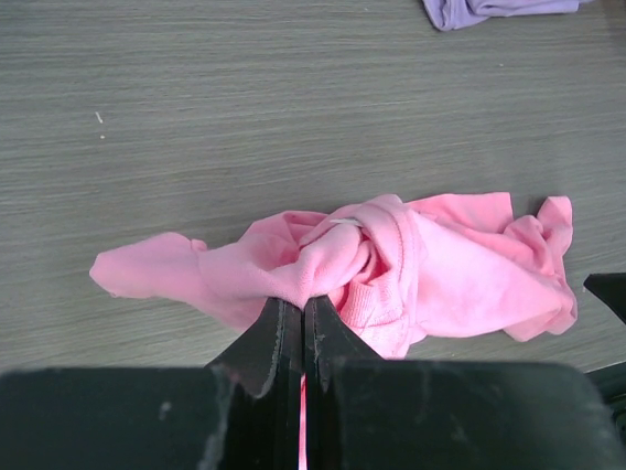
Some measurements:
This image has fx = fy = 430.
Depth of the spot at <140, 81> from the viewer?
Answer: Approx. 0.391m
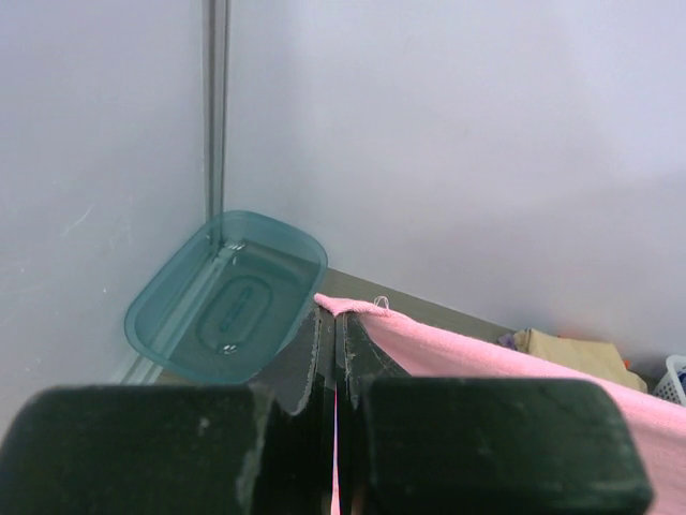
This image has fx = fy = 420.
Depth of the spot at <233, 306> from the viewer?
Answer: Approx. 0.782m
